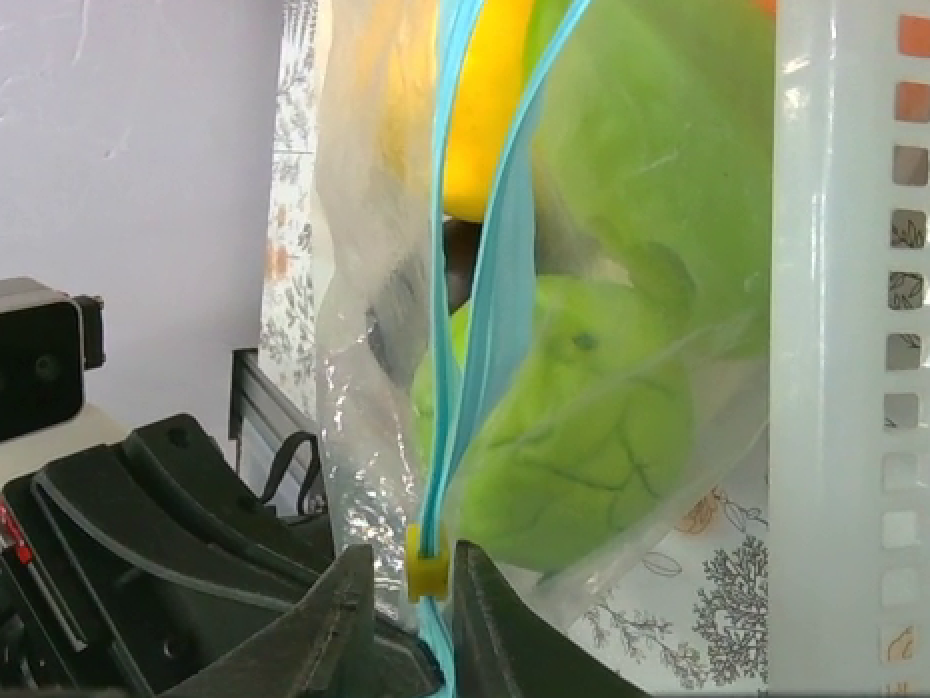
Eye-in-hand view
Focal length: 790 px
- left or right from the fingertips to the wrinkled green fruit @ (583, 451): right
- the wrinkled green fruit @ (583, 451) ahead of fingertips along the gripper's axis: 34 mm
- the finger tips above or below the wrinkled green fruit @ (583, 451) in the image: below
